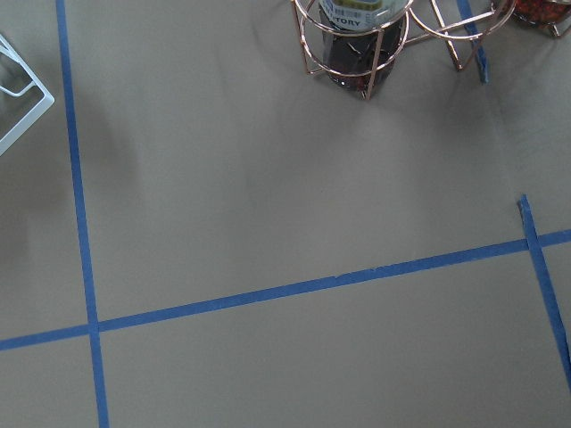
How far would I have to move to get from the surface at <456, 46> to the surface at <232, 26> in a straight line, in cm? 21.5 centimeters
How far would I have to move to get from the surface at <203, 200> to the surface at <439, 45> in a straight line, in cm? 26.1 centimeters
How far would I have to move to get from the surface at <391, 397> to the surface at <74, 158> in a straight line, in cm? 37.6 centimeters
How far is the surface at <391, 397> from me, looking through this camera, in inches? 13.7 inches
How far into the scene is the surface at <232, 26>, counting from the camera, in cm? 41.5 centimeters
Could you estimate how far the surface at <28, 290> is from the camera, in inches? 16.1 inches
